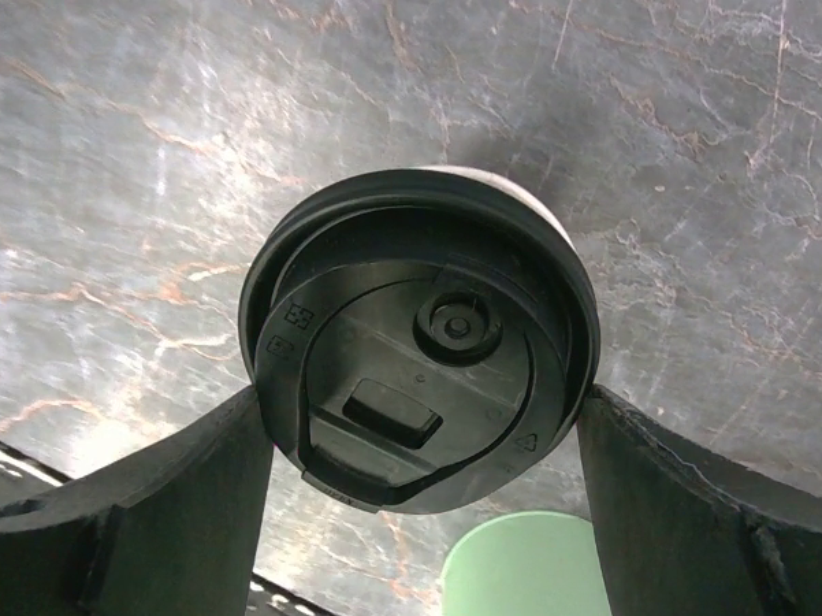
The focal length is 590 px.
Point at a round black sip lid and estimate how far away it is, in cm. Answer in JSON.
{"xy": [417, 308], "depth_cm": 12.0}
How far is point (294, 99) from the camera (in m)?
0.246
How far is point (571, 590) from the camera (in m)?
0.272
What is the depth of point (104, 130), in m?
0.255
